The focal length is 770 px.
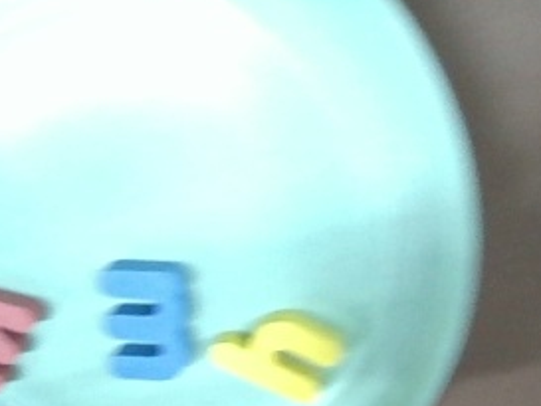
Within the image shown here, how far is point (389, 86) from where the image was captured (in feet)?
0.610

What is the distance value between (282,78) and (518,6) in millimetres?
61

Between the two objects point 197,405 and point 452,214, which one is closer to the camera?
point 452,214

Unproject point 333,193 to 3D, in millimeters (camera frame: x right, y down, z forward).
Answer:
(17, -2, 209)

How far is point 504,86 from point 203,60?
78 millimetres

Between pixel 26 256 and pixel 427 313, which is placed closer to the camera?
pixel 427 313

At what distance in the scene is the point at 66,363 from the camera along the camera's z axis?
23.9 centimetres

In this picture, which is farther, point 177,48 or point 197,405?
point 197,405

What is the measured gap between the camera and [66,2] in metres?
0.203

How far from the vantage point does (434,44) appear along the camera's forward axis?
19.8 cm

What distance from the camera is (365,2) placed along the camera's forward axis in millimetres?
174

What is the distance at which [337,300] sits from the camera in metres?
0.217

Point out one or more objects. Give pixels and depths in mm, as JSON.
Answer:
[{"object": "green plate", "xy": [92, 78], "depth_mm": 209}]

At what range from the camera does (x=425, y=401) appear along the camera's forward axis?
0.649ft

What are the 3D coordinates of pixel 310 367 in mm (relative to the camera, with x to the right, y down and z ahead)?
(11, 48, 220)

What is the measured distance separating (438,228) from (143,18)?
93 millimetres

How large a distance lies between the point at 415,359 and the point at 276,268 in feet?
0.152

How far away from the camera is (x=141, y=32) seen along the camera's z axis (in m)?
0.203
